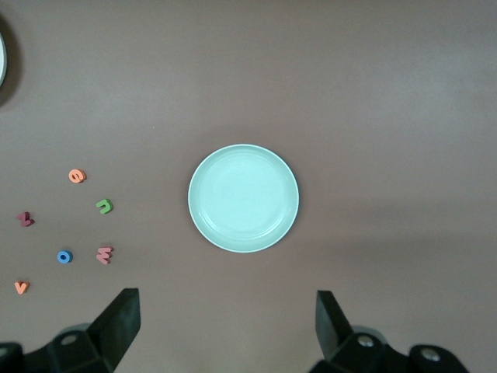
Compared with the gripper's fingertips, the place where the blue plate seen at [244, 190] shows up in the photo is higher.
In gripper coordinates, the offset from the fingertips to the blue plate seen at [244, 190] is 3 millimeters to the right, 8 millimeters up and 397 millimeters forward.
